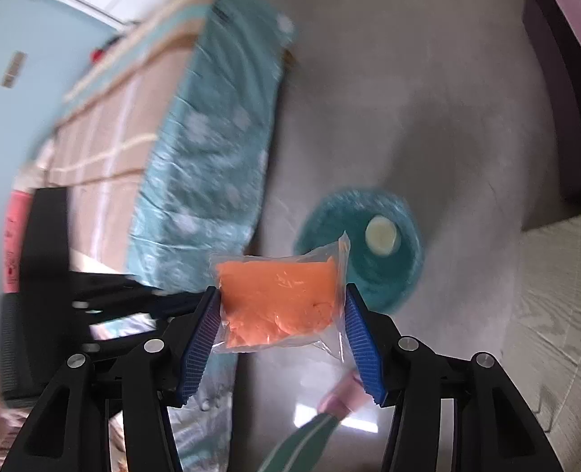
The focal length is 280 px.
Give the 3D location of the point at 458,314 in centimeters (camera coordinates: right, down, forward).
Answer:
(40.8, 19.2, 56.4)

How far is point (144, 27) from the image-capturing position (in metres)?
0.622

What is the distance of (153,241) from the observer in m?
0.484

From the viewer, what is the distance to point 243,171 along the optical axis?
0.665 metres

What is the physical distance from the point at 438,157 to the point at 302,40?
0.652 meters

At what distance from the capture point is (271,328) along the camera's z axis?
0.117 metres

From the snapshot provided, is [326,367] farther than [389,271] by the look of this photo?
Yes

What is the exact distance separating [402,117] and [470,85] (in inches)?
9.60

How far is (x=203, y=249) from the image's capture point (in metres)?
0.579

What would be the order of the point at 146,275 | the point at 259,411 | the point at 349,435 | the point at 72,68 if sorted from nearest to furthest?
the point at 146,275 < the point at 349,435 < the point at 259,411 < the point at 72,68

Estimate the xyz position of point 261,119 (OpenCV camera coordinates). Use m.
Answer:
(-0.077, -0.313, 0.700)

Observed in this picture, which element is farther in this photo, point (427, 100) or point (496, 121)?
point (427, 100)

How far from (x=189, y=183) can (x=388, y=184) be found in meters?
0.481

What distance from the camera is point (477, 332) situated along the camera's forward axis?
53.4cm

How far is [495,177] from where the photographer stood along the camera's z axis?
0.539m

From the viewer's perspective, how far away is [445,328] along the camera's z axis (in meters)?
0.577

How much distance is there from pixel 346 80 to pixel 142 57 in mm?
618

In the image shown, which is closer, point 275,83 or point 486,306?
point 486,306

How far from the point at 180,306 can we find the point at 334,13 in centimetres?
109.6

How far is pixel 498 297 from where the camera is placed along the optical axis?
518 mm

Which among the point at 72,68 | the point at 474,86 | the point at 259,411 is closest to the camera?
the point at 474,86

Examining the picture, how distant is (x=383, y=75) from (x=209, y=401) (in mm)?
1032

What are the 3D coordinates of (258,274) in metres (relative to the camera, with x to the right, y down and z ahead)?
(-0.014, 0.017, 0.123)
